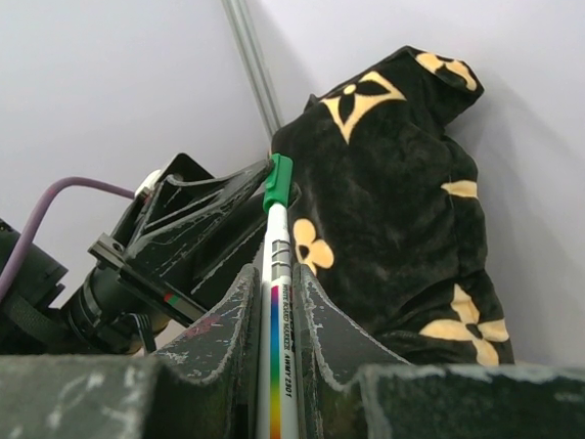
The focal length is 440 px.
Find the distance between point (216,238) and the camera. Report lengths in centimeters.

Approx. 22.9cm.

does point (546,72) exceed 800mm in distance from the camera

No.

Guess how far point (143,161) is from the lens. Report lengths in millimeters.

Approx. 742mm.

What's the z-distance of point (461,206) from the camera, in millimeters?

Approx. 614mm.

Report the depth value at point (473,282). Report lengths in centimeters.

Approx. 60.5cm.

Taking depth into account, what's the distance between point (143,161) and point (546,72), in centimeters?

Approx. 61.9cm.

